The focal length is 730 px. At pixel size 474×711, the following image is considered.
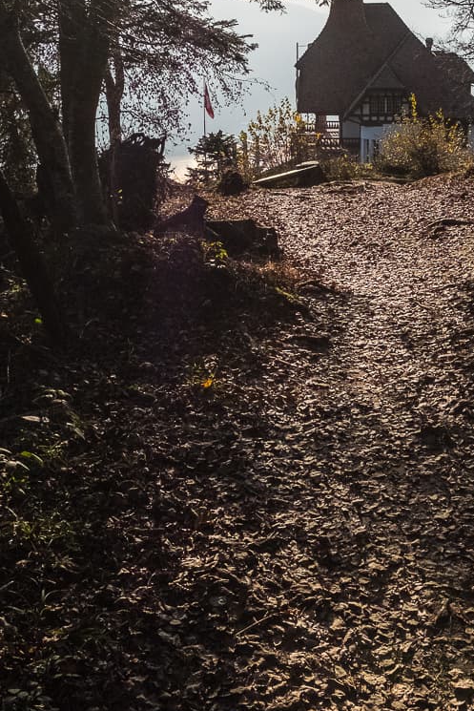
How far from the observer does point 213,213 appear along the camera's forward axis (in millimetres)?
10128

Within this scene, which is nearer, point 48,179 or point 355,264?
point 48,179

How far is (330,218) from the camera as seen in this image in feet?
36.9

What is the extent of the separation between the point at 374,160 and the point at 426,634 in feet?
49.3

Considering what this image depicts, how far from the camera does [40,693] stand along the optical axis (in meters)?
2.84

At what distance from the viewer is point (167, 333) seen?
236 inches

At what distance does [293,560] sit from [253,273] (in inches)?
144

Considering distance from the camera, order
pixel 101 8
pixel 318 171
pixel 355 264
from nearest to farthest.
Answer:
pixel 101 8, pixel 355 264, pixel 318 171

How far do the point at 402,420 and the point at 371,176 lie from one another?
11353mm

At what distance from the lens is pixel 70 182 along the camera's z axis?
279 inches

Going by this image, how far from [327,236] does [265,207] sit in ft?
7.52

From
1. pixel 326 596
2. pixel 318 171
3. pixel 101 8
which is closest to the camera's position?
pixel 326 596

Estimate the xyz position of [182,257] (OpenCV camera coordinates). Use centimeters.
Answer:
(-50, -92, 679)

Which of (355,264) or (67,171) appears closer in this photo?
(67,171)

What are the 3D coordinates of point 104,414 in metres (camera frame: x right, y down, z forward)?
(-0.83, 0.36, 4.83)

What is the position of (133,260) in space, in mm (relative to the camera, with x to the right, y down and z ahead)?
(-906, -865, 6559)

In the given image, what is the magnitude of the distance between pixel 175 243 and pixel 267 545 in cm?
384

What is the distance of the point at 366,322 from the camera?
673 cm

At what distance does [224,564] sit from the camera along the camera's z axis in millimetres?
3730

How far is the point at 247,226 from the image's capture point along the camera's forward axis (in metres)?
8.04

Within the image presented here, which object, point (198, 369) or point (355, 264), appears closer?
point (198, 369)

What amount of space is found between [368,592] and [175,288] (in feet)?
11.7

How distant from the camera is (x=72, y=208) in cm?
712
